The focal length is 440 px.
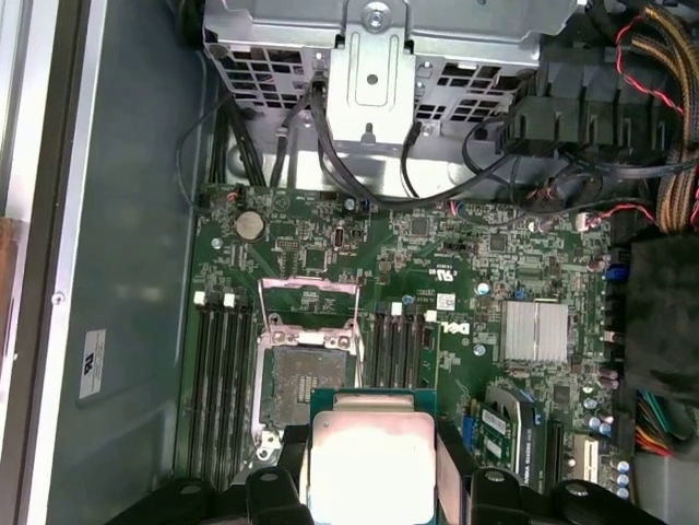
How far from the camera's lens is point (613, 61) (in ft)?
0.796

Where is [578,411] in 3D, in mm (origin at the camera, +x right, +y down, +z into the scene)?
(166, 104, 308)

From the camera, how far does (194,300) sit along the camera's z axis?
0.966ft

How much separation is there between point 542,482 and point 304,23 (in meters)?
0.334

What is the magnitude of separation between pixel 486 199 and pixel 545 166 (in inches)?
1.88

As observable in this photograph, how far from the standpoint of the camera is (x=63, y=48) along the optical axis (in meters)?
0.169

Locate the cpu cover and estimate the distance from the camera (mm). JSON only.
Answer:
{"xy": [311, 282], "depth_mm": 313}

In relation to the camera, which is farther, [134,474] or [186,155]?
[186,155]

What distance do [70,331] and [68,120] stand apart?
82 millimetres

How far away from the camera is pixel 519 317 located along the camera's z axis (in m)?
0.305

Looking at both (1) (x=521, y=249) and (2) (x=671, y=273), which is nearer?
(2) (x=671, y=273)

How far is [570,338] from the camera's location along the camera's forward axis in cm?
31.2

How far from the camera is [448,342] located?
31.1 cm

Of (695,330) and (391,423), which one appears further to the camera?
(695,330)

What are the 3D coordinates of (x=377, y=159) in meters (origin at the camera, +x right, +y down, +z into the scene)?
(0.023, -0.083, 0.336)

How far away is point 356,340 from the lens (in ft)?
1.009

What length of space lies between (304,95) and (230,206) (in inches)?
3.71

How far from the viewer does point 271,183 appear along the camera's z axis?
0.331 meters
